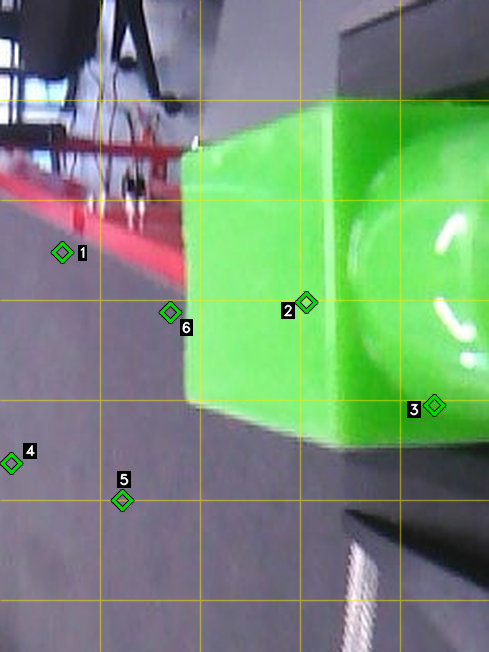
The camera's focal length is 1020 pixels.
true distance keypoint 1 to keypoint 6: 325 mm
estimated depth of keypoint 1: 1236 mm
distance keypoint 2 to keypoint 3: 15 mm
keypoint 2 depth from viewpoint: 97 mm
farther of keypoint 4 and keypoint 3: Keypoint 4
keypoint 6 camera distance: 961 mm
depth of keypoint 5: 1078 mm
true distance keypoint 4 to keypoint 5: 444 mm
